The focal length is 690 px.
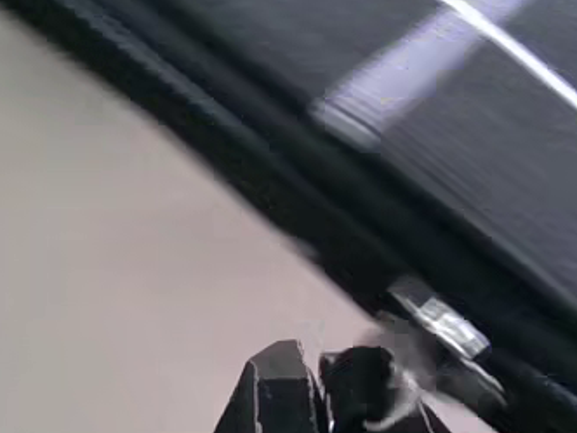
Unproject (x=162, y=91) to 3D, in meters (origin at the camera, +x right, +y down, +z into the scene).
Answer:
(-0.015, -0.014, 0.082)

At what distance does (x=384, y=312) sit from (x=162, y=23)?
0.044 meters

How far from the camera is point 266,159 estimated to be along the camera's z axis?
79 mm

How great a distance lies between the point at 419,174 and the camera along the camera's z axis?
0.082 m

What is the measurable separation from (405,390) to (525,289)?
0.017 m

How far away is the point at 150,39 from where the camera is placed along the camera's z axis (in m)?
0.085

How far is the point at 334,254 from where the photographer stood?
80 mm

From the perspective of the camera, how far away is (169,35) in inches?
3.35

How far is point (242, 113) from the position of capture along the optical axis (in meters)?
0.081

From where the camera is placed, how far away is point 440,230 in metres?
0.078

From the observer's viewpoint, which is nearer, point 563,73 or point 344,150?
point 344,150

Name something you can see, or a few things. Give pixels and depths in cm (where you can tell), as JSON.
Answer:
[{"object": "black pull cord", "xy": [372, 385]}, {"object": "little metal slider", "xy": [440, 324], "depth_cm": 7.5}]

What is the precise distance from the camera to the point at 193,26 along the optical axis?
3.37 inches

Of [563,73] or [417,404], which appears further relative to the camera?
[563,73]

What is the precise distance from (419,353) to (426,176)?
0.021 m

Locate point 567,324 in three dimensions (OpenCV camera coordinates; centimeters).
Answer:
(3.0, 1.2, 7.4)

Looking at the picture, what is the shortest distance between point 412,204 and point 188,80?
30 millimetres
